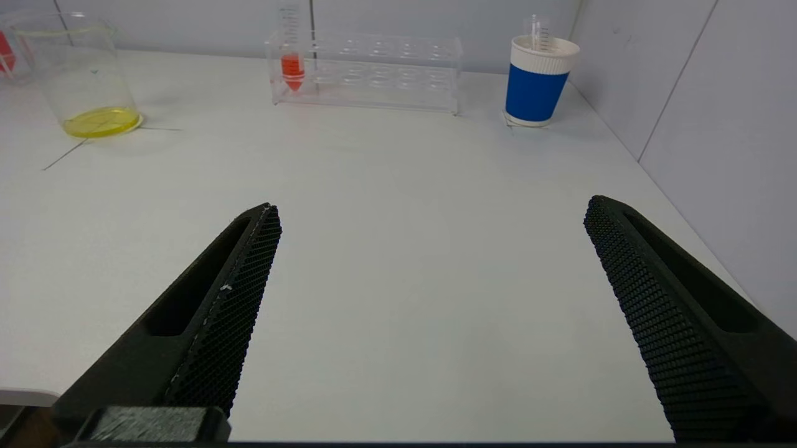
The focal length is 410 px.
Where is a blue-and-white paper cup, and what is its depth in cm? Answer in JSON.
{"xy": [540, 67], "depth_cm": 44.8}
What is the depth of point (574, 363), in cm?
24.6
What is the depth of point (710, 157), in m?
0.345
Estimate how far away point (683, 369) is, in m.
0.080
